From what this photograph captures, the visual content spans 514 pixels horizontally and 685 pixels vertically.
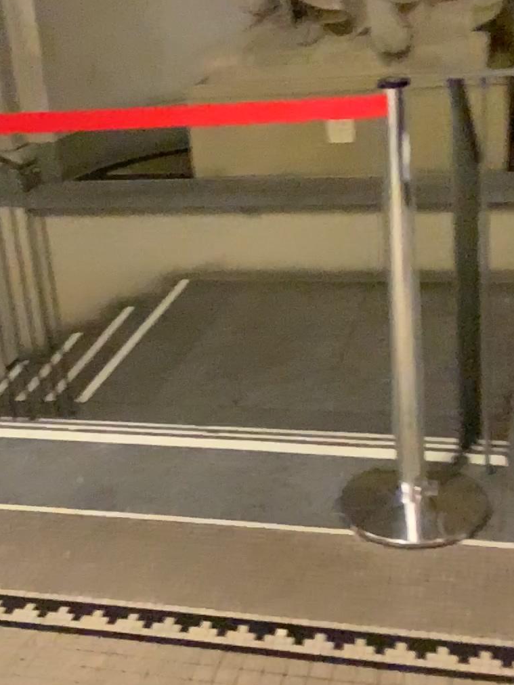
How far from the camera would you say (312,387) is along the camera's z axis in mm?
4344

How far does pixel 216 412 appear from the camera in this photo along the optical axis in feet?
13.7

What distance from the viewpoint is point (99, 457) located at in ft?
9.58

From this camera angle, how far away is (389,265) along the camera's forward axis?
94.4 inches

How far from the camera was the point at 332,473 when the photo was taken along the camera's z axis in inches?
111

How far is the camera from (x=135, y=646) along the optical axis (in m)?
2.21

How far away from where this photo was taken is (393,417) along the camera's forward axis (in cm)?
253

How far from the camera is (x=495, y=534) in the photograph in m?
2.46

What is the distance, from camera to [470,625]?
2.17 meters
